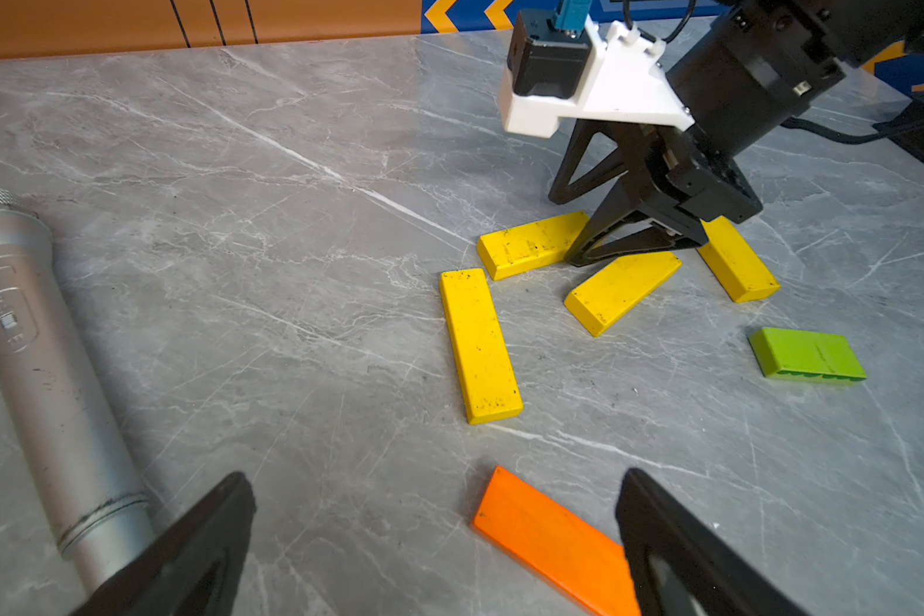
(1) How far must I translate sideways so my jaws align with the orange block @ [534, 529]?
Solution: 4.5 cm to the right
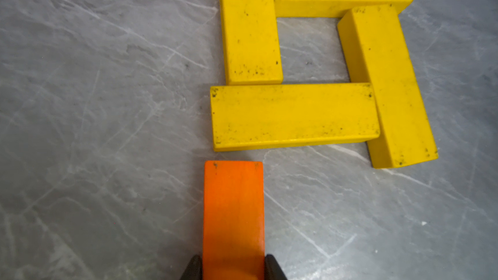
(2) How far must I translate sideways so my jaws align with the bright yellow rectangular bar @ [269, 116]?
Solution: 1.8 cm to the right
